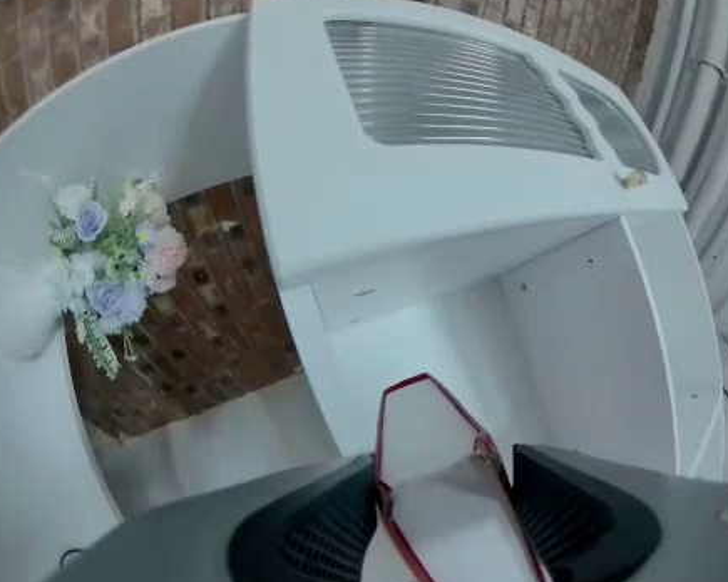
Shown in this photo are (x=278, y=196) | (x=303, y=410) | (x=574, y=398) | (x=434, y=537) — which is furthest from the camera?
(x=303, y=410)

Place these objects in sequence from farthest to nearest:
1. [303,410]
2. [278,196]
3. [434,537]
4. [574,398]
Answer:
1. [303,410]
2. [574,398]
3. [278,196]
4. [434,537]

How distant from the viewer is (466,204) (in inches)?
5.02

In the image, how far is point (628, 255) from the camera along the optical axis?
0.585ft

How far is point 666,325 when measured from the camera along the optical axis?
0.28 meters

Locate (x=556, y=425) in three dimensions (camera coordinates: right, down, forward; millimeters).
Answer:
(334, 238, 320)

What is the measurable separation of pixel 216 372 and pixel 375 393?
2.117 feet

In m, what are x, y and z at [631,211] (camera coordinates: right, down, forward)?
(0.268, -0.100, 0.169)

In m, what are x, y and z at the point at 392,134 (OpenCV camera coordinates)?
(0.013, -0.095, 0.144)

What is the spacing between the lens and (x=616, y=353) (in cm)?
20.3

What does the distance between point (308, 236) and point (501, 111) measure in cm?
19.7

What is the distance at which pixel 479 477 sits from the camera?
0.216 feet

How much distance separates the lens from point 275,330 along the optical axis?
745 mm

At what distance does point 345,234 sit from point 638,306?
12.13 inches

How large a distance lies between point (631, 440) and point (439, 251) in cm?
38.0

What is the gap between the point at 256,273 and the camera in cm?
63.0

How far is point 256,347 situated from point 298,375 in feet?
0.66

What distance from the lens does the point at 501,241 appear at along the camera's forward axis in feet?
0.54

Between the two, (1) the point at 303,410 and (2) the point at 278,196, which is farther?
(1) the point at 303,410

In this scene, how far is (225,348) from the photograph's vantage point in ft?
2.37

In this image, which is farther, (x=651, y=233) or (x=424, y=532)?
(x=651, y=233)

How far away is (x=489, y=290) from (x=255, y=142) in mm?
396

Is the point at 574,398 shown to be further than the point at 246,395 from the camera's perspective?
No
